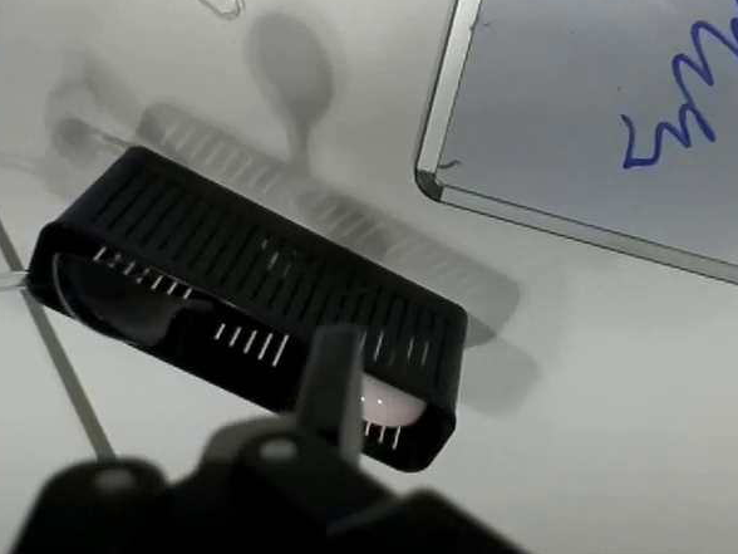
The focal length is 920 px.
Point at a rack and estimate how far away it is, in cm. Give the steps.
Pixel: (251, 249)
Edge pixels: (64, 211), (456, 407)
Apparent size = sqrt((456 - 64)^2 + (407 - 211)^2) = 438 px
True size ≈ 25.0 cm
Depth = focal length * true size / apparent size = 920 * 25.0 / 438 = 52.5 cm
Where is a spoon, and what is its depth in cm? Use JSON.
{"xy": [124, 300], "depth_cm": 48.0}
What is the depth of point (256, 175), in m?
0.61
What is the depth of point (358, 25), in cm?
54.2
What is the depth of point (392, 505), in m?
0.10
